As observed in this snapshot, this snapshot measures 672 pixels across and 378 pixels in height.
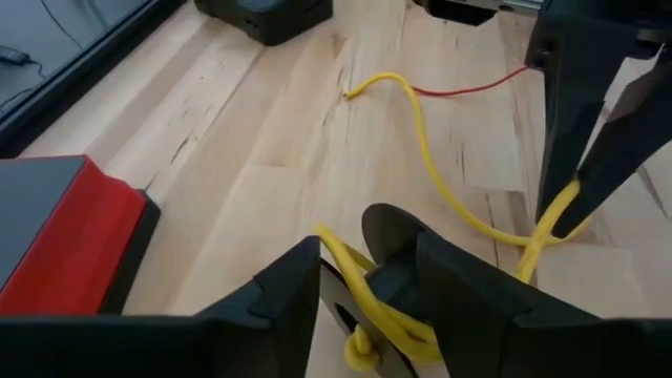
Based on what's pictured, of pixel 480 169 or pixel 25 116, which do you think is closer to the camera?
pixel 480 169

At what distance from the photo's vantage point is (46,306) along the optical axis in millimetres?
138

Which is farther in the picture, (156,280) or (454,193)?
(454,193)

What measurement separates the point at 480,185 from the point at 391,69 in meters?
0.137

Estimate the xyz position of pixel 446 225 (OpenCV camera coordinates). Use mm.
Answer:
(60, 18, 190)

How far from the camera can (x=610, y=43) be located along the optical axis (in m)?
0.112

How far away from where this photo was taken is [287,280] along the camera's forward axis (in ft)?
0.238

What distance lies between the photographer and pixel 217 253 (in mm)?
189

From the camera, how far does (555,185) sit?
0.133m

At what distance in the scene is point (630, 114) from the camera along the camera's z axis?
11.8cm

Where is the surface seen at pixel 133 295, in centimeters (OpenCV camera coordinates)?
(-10.8, 5.4, 17.7)

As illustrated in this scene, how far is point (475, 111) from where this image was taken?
0.248 meters

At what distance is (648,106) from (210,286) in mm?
198

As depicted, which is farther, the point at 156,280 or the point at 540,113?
the point at 540,113

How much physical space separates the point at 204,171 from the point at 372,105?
0.433 feet

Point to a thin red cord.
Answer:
[471, 90]

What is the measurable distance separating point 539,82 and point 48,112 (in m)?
0.397

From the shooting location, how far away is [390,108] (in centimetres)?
25.7
